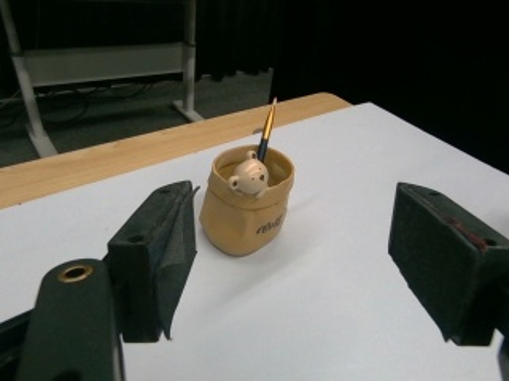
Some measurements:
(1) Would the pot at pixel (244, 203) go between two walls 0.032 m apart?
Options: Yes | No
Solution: No
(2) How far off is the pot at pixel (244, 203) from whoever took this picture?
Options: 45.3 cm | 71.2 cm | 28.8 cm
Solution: 28.8 cm
